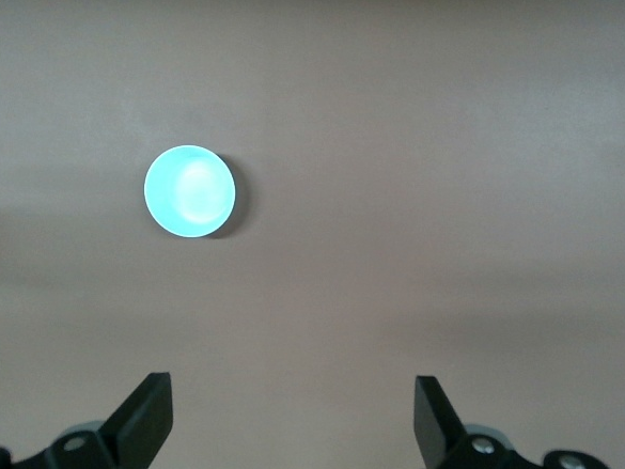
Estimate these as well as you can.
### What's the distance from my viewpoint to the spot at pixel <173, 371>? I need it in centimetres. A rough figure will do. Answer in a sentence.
Along the camera's viewing axis, the spot at pixel <173, 371> is 63 centimeters out.

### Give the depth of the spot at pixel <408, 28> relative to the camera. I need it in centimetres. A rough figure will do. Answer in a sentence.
Measured from the camera, the spot at pixel <408, 28> is 55 centimeters away.

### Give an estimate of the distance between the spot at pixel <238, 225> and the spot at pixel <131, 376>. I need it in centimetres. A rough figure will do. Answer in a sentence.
The vector from the spot at pixel <238, 225> to the spot at pixel <131, 376> has a length of 29 centimeters.

